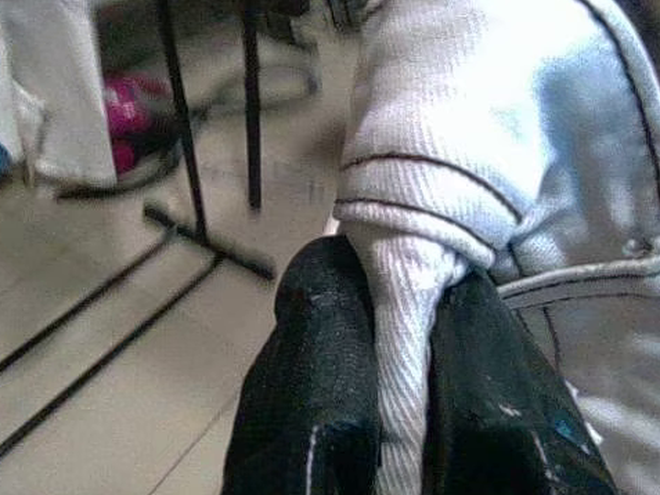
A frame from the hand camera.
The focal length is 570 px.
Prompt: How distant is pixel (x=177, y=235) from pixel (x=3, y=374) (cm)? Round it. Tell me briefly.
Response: Estimated: 38 centimeters.

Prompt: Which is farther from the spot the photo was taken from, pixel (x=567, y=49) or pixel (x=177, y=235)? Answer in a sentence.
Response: I think pixel (x=177, y=235).

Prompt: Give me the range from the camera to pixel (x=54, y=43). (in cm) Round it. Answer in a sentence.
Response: That's 64 centimeters.

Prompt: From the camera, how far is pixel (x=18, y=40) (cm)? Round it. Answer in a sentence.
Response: I'd say 61 centimeters.

